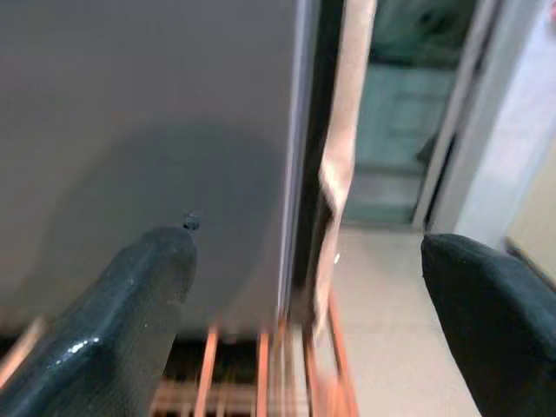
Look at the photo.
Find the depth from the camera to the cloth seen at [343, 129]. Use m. Around 0.222 metres
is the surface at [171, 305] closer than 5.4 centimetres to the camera No
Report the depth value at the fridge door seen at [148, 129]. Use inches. Around 8.3 inches
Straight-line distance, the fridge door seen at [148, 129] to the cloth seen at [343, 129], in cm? Around 11.9 centimetres
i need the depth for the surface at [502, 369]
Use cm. Around 6.6 centimetres
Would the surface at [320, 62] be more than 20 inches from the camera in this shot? No
